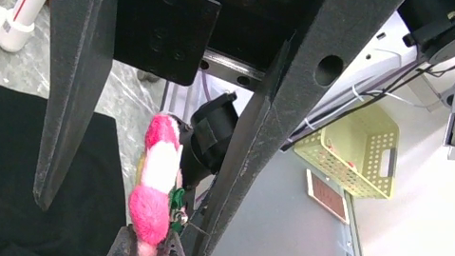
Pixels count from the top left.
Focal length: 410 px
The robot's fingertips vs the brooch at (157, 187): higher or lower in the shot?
lower
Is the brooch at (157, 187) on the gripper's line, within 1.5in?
yep
